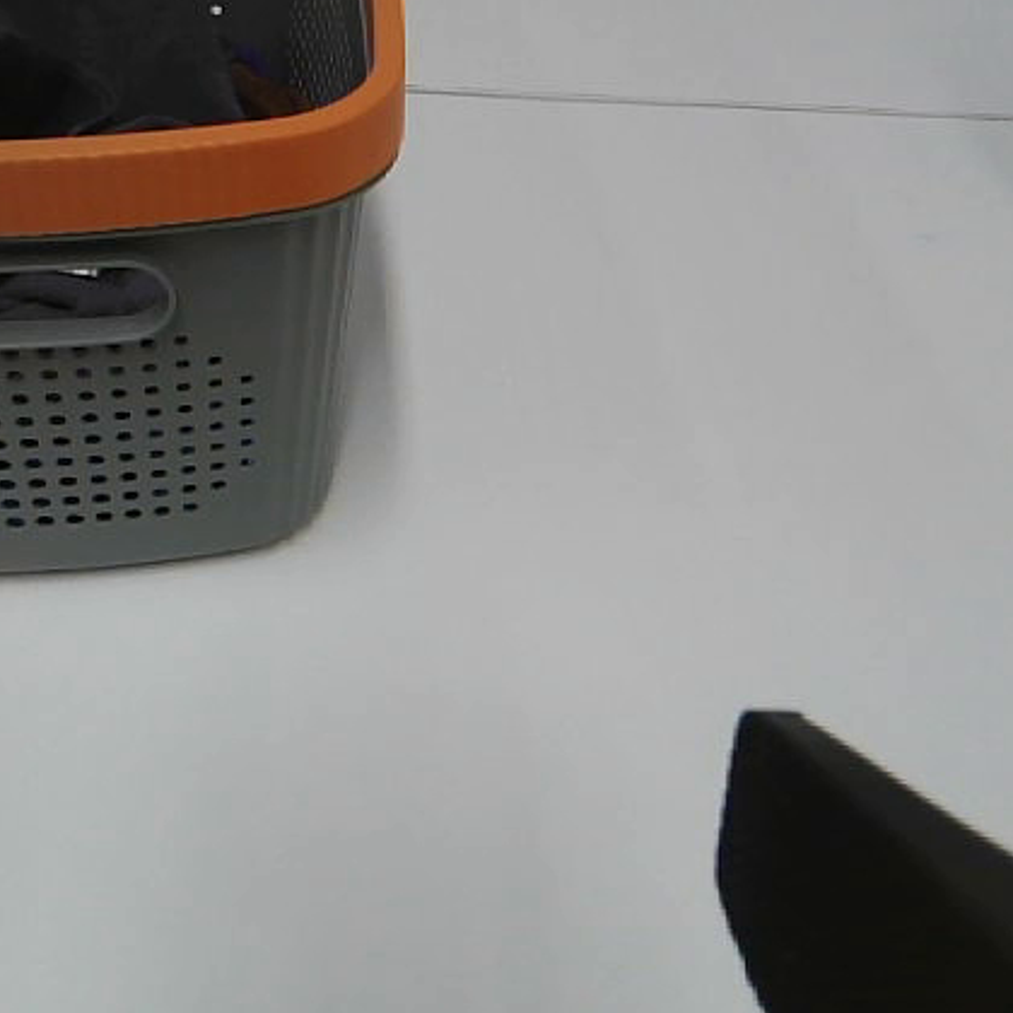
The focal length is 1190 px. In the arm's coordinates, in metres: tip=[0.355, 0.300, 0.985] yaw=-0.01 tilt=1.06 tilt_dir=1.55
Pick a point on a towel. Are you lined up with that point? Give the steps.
Towel: pixel (10, 71)
Going straight down, the gripper lands: below the picture
Error right in the picture: about -0.130 m
Error up in the picture: about 0.397 m
Picture right, in the arm's axes = (cos(yaw), sin(yaw)) = (cos(-0.01), sin(-0.01)) = (1.000, -0.010)
Picture up, in the arm's axes = (-sin(yaw), cos(yaw)) = (0.010, 1.000)
Move = error right * picture right + error up * picture up = -0.130 * (1.000, -0.010) + 0.397 * (0.010, 1.000) = (-0.126, 0.398) m
Goal = tip + move = (0.355, 0.300) + (-0.126, 0.398) = (0.229, 0.698) m
Distance to move = sqrt((-0.126)^2 + 0.398^2) = 0.417 m
Lined up (within 0.02 m)? 0.417 >= 0.02, so no
